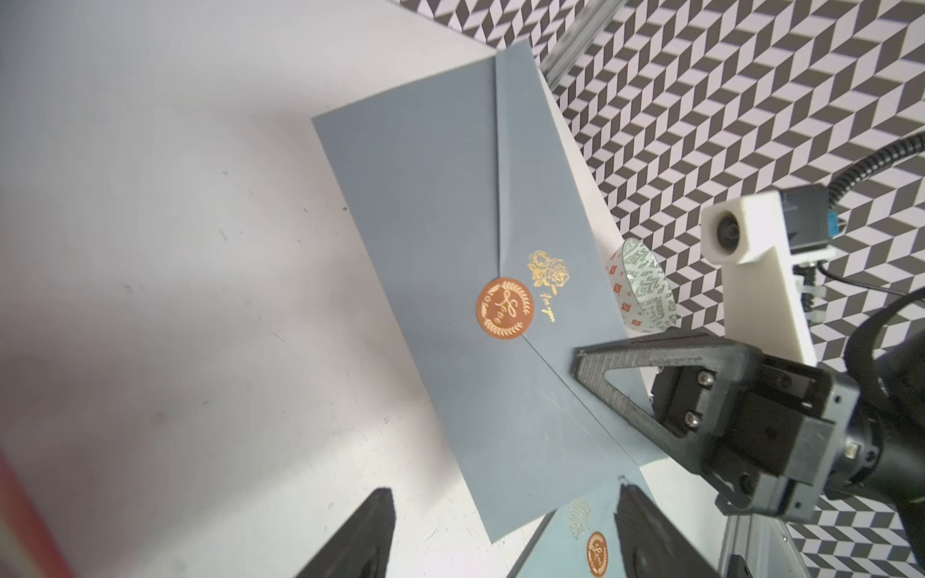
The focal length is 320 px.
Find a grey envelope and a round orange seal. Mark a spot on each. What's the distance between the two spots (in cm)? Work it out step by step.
Grey envelope: pixel (444, 153), depth ≈ 15.8 cm
Round orange seal: pixel (506, 299), depth ≈ 16.6 cm
Offset in the image plane ≈ 7.4 cm
Depth offset = 16.6 - 15.8 = 0.8 cm
Straight-line distance = sqrt(offset in the image plane^2 + depth offset^2) = sqrt(7.4^2 + 0.8^2) = 7.4 cm
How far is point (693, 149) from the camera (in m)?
0.500
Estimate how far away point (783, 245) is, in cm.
15.3
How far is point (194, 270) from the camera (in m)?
0.170
